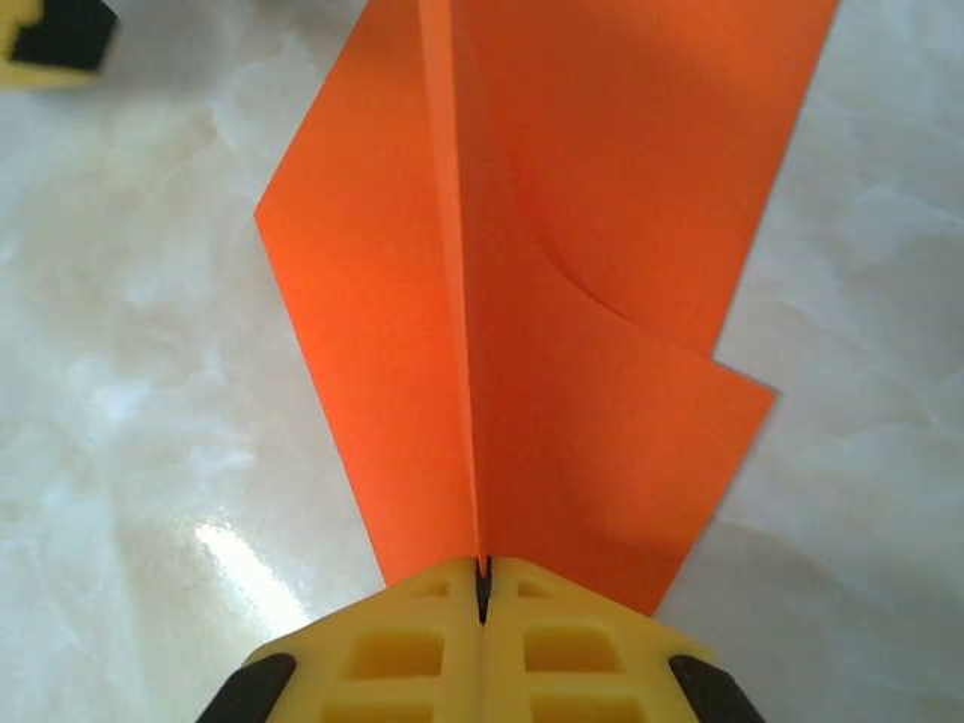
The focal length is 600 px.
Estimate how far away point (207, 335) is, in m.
0.129
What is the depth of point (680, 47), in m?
0.118
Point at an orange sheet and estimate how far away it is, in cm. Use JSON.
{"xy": [514, 417], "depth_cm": 10.8}
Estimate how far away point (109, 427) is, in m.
0.129
